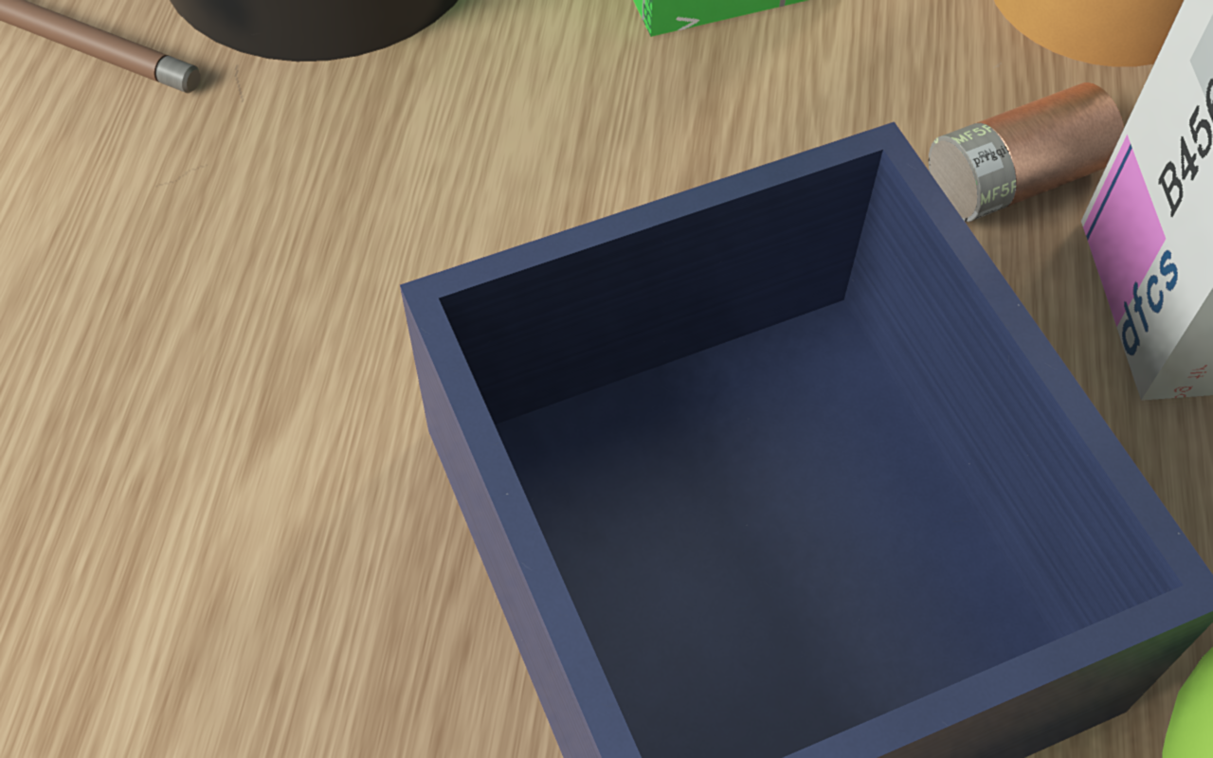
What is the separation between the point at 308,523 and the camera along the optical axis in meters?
0.365

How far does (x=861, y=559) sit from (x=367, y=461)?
0.130 m

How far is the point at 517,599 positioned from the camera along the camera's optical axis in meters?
0.311

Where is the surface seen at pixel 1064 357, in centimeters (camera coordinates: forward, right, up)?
(39.4, 12.7, 0.6)

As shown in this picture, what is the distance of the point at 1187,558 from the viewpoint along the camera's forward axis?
0.948 feet

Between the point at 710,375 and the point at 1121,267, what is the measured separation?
118mm

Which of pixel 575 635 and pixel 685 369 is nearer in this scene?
pixel 575 635

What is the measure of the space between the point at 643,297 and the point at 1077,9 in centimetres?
18.4

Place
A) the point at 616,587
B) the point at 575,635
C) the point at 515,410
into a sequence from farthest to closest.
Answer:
1. the point at 515,410
2. the point at 616,587
3. the point at 575,635

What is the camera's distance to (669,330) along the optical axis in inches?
14.74

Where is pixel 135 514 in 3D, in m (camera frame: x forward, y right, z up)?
(0.366, -0.121, -0.035)

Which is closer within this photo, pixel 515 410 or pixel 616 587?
pixel 616 587

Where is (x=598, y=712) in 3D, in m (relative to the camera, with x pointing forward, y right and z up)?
(0.271, -0.002, -0.064)

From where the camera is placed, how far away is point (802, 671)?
13.47 inches

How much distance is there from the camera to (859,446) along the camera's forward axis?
375 millimetres

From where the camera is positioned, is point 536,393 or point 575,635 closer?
point 575,635

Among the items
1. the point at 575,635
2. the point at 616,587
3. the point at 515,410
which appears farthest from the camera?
the point at 515,410

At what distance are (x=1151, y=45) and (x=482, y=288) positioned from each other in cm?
24.7

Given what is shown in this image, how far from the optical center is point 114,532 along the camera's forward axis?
0.364 meters

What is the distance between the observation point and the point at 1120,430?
382mm

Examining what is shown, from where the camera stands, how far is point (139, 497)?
1.210 feet

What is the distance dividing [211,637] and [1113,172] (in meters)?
0.269

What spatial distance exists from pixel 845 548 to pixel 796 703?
43 mm
